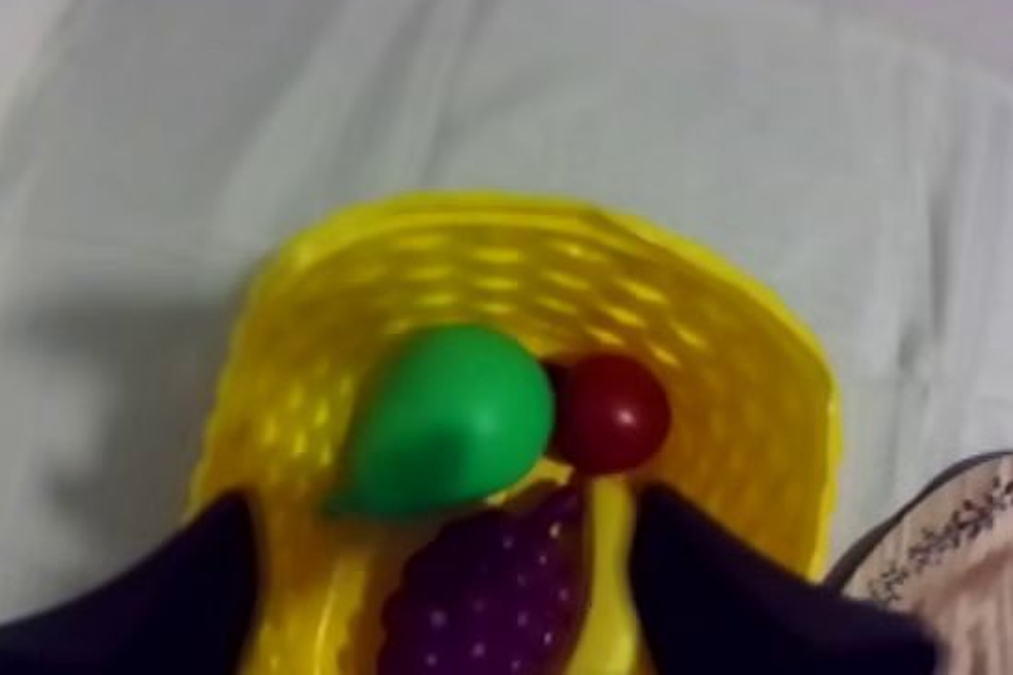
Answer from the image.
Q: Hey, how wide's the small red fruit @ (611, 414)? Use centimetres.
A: 4.8 cm.
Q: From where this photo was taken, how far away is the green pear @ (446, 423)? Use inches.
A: 10.4 in.
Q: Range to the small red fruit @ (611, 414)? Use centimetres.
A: 27.6 cm.
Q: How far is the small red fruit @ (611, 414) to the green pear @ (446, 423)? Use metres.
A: 0.066 m.
